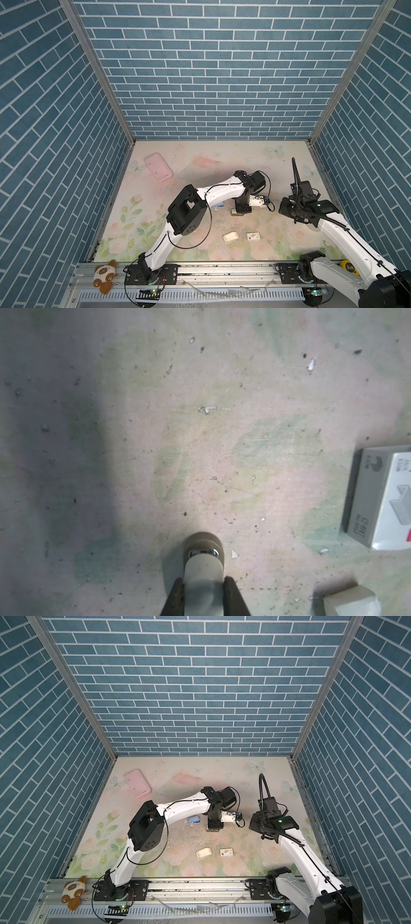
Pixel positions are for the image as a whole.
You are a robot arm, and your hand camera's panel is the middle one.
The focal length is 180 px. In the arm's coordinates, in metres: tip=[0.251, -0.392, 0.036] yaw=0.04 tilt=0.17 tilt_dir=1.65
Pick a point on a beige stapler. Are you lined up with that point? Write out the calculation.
Beige stapler: at (203, 557)
Going straight down, the gripper lands at: (201, 585)
Gap right in the picture ~ 0.000 m
Gap up in the picture ~ 0.010 m
Picture right, in the arm's axes = (cos(yaw), sin(yaw)) = (cos(0.04), sin(0.04)) = (0.999, 0.040)
Picture up, in the arm's axes = (-sin(yaw), cos(yaw)) = (-0.040, 0.999)
Move = gap right * picture right + gap up * picture up = 0.000 * (0.999, 0.040) + 0.010 * (-0.040, 0.999) = (0.000, 0.010) m
New position = tip + move = (0.251, -0.392) + (0.000, 0.010) = (0.251, -0.382) m
Length of the move = sqrt(0.000**2 + 0.010**2) = 0.010 m
Lined up (within 0.02 m)? 0.010 < 0.02, so yes
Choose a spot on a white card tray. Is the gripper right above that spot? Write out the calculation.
White card tray: at (352, 607)
Going straight down, the gripper lands at: (201, 585)
Gap right in the picture ~ 0.102 m
Gap up in the picture ~ -0.034 m
Picture right, in the arm's axes = (cos(yaw), sin(yaw)) = (cos(0.04), sin(0.04)) = (0.999, 0.040)
Picture up, in the arm's axes = (-sin(yaw), cos(yaw)) = (-0.040, 0.999)
Move = gap right * picture right + gap up * picture up = 0.102 * (0.999, 0.040) + (-0.034) * (-0.040, 0.999) = (0.103, -0.030) m
New position = tip + move = (0.251, -0.392) + (0.103, -0.030) = (0.354, -0.422) m
Length of the move = sqrt(0.103**2 + (-0.030)**2) = 0.107 m
Lined up (within 0.02 m)? 0.107 >= 0.02, so no
